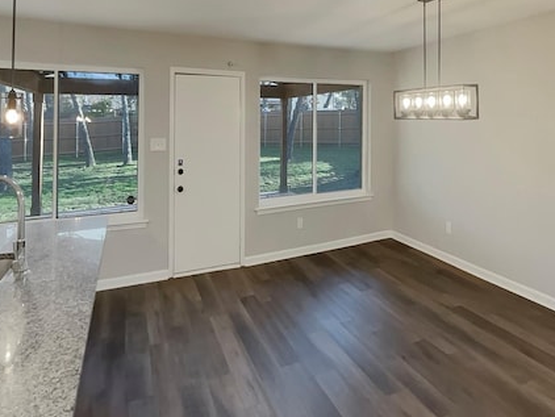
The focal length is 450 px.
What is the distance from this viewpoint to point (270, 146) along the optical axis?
5.21 m

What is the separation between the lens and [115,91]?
14.4 feet

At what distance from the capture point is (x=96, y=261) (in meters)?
2.16

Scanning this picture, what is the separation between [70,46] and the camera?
4.11 meters

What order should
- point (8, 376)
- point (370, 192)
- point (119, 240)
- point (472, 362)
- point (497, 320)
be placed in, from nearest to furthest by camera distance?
point (8, 376), point (472, 362), point (497, 320), point (119, 240), point (370, 192)

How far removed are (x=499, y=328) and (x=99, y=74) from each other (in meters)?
4.14

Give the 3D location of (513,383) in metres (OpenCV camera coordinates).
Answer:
(1.46, 1.09, 2.62)

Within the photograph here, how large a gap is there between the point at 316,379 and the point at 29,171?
10.3ft

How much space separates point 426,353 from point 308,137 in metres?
3.14

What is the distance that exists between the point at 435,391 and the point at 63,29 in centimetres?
414

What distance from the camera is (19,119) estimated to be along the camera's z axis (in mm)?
3031

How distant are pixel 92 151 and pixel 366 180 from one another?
3244mm

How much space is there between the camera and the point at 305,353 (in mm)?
3094

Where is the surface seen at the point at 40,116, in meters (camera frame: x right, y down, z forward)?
(-2.09, -0.81, 4.14)

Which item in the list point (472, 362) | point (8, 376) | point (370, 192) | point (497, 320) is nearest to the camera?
point (8, 376)

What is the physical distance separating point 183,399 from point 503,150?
3533mm

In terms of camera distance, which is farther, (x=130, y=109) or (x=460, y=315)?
(x=130, y=109)

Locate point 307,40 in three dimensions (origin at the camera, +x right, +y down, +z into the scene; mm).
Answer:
(322, -1760, 4747)

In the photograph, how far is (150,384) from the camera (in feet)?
9.11

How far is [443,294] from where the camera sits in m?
4.07

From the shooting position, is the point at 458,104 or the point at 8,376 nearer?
the point at 8,376

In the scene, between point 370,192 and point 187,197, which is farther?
point 370,192

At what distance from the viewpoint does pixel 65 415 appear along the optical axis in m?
0.98
